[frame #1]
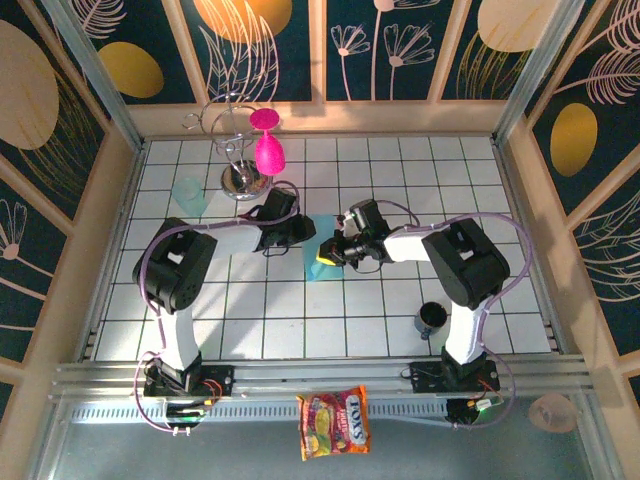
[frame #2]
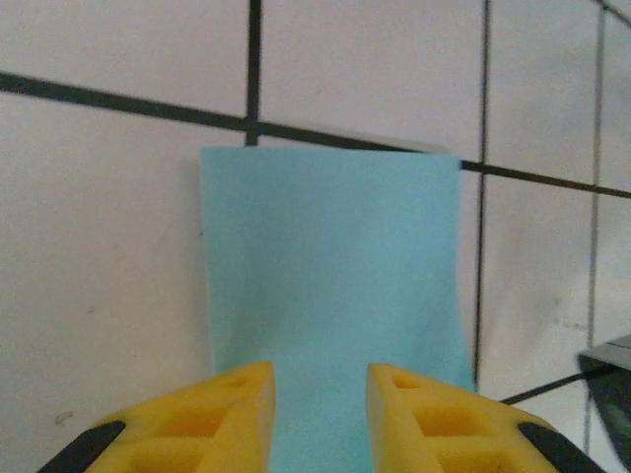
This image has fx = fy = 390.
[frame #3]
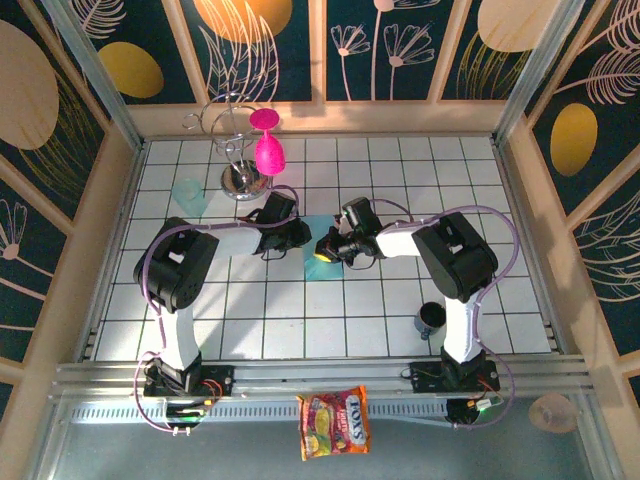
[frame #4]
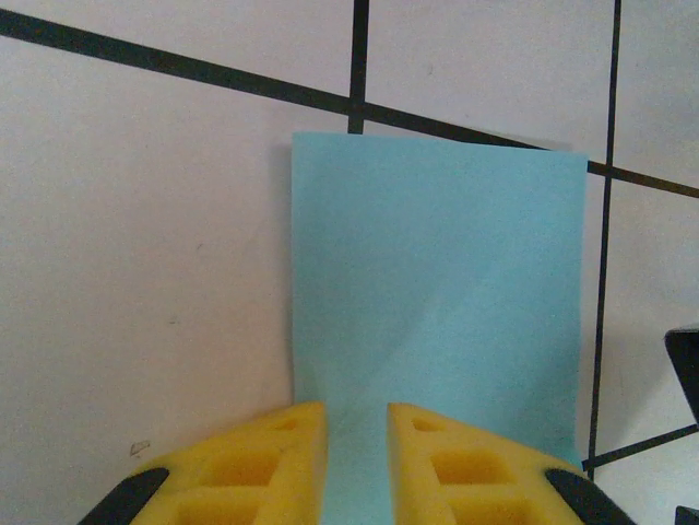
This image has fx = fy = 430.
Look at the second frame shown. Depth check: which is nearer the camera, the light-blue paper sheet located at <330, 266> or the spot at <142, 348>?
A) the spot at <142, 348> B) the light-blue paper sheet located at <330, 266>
A
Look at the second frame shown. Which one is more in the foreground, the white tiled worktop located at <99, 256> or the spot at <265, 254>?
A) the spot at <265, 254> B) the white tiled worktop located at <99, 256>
B
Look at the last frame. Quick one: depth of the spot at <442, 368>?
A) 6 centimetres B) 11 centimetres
B
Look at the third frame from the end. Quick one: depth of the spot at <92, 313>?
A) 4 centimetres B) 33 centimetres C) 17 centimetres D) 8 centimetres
D
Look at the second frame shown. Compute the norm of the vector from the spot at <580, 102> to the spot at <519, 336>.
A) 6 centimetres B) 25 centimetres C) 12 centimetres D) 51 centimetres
C
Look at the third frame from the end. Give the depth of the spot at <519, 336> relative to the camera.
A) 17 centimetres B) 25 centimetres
A
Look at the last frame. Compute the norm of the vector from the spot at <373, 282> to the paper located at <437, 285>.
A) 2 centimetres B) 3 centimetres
A
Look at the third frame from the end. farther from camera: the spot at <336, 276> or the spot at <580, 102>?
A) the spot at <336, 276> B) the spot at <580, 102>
B
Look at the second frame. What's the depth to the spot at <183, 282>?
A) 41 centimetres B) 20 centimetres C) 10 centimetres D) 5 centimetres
C
